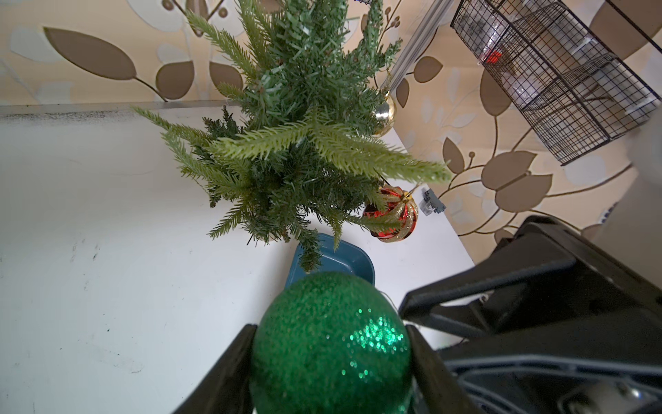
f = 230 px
Q: What depth does the camera see the shiny gold ball located at [384, 114] at? Measure in mm. Return JSON.
A: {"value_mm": 290}
Q: dist the red-and-gold ribbed ball located at [393, 215] to the shiny gold ball located at [384, 114]? Measure in mm. Return JSON.
A: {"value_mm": 119}
Q: Please report the distance between the lens and the red-and-gold ribbed ball located at [393, 215]. Measure in mm. Return JSON.
A: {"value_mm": 288}
Q: Checking: how far is the glittery green ball located at [329, 344] from my camera right now? Measure in mm. Return JSON.
A: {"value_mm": 66}
